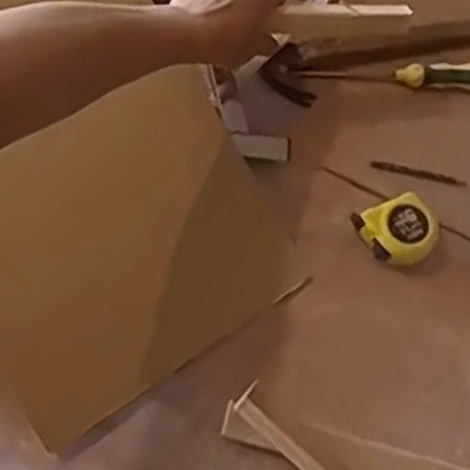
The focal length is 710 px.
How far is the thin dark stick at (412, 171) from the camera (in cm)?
77.9
